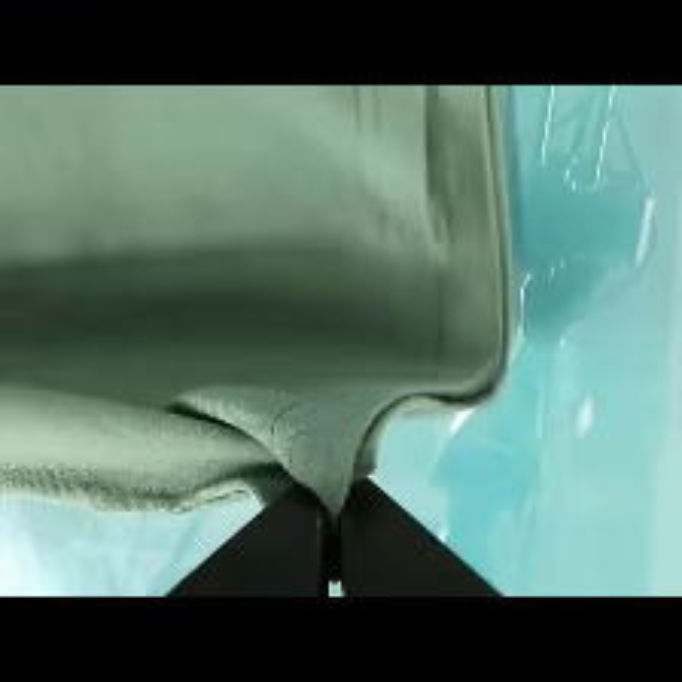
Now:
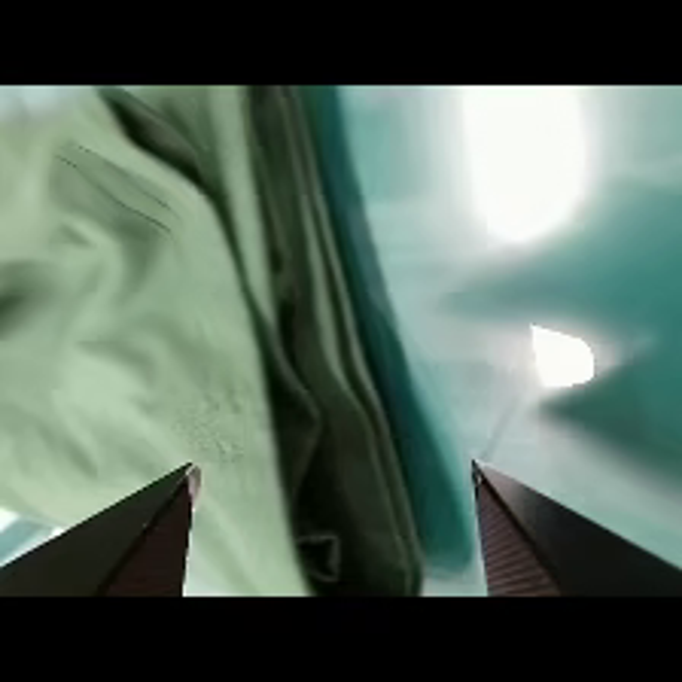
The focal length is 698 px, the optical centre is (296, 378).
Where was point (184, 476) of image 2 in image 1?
on the gripper
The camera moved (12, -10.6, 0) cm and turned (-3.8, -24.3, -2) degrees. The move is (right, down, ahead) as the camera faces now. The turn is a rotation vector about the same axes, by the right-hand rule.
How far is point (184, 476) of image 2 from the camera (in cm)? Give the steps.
Match in image 1: it moves with the camera, so can't triangulate
Depth by eye ≈ 15.8 cm
